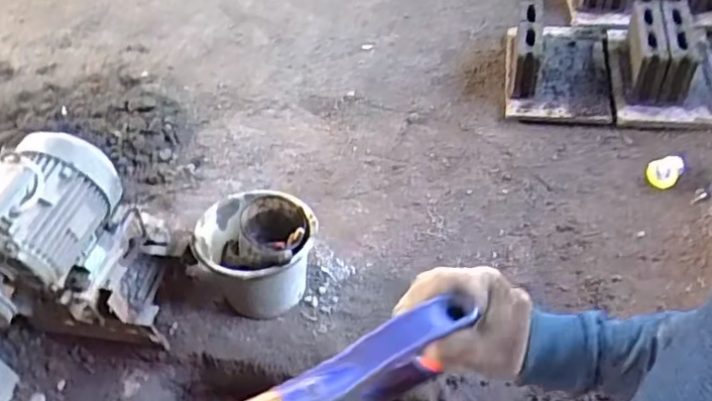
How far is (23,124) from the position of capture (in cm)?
176.1

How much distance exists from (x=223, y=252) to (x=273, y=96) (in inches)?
25.13

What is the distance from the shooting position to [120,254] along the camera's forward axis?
1.286 m

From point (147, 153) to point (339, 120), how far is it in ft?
1.830

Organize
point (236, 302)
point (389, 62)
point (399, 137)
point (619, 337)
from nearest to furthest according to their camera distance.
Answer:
1. point (619, 337)
2. point (236, 302)
3. point (399, 137)
4. point (389, 62)

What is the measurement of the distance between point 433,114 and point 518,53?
0.284 meters

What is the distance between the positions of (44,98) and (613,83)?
5.554 feet

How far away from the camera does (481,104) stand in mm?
1736

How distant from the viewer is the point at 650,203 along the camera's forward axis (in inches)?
57.03

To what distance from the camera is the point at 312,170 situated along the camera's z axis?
1.670m

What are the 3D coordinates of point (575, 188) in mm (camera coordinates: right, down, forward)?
(552, -29, 1517)

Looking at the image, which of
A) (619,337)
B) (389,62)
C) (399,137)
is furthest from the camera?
(389,62)

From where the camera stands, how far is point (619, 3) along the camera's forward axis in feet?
6.088

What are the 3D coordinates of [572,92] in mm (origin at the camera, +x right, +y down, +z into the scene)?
(608, -305, 1695)

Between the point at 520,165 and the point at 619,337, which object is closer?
the point at 619,337

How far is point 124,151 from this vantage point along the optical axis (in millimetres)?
1719

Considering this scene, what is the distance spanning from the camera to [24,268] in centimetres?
110.1

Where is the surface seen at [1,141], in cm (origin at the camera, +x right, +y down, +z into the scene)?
(-102.7, -17.1, 174.6)

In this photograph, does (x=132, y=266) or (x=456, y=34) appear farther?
(x=456, y=34)

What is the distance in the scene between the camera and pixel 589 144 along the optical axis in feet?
5.246

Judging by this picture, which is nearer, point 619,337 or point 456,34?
point 619,337

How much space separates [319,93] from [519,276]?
83.5 cm

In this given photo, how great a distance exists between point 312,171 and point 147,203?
17.86 inches
